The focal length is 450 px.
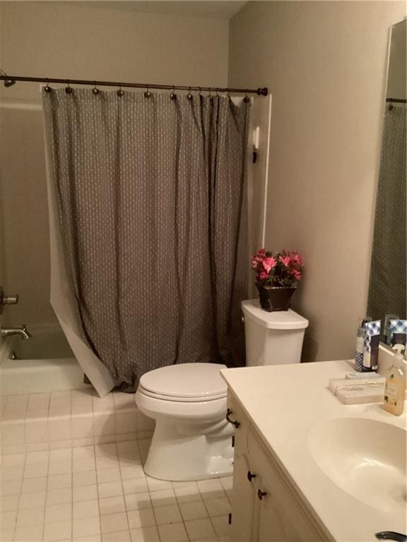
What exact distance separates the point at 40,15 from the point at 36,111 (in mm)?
564

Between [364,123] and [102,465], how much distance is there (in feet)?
6.22

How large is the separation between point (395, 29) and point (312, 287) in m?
1.02

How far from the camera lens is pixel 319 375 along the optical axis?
1454mm

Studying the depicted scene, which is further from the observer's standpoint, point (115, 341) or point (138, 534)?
point (115, 341)

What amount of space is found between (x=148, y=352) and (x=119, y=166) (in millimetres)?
1009

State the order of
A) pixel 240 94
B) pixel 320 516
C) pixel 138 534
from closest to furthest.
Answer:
pixel 320 516 → pixel 138 534 → pixel 240 94

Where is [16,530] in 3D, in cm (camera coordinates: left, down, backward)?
(74, 103, -179)

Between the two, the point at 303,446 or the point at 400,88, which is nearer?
the point at 303,446

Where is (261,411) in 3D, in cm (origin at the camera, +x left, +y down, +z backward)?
(-16, 38, -121)

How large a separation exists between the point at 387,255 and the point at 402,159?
305 millimetres

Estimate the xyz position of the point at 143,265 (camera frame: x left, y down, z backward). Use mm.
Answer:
(321, -32, -2404)

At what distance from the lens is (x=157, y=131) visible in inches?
91.0

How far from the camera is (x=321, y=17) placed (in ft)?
6.07

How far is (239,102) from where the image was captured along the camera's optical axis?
2.39m

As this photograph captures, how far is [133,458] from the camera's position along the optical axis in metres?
2.25

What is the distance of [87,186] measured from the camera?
2.27m

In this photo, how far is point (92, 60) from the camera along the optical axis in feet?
9.47

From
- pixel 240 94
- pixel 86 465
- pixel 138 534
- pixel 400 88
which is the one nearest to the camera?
pixel 400 88

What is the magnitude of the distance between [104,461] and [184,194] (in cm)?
141

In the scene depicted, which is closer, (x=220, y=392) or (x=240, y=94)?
(x=220, y=392)

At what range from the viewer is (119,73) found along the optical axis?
2943mm

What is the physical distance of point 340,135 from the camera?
68.2 inches
